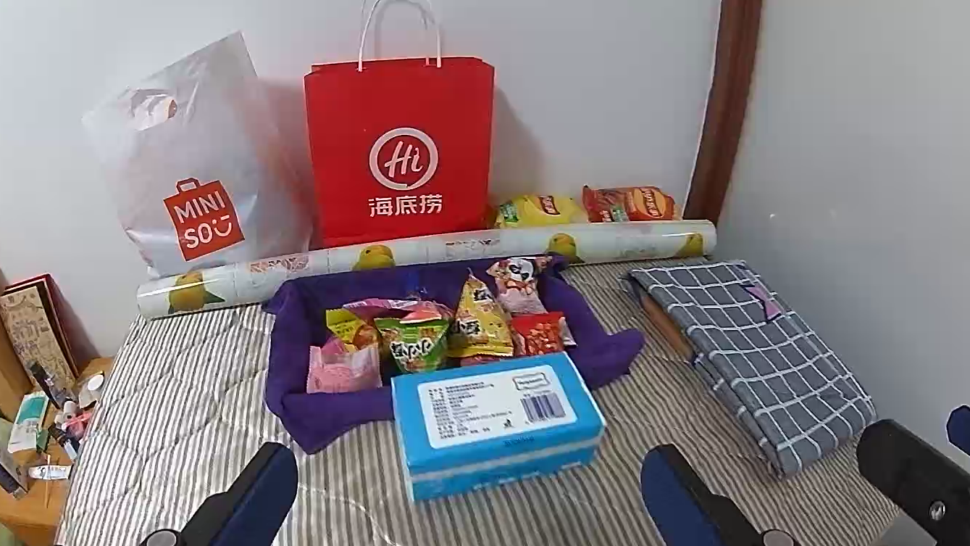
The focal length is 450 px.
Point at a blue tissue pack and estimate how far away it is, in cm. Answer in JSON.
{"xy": [519, 418], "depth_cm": 33.1}
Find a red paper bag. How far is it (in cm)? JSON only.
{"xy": [398, 133], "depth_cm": 49.6}
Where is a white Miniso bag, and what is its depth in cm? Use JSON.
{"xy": [188, 146], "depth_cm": 39.9}
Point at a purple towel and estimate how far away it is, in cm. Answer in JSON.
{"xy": [314, 418], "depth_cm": 36.5}
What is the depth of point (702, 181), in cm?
75.2
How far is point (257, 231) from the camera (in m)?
0.503
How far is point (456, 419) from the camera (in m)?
0.329
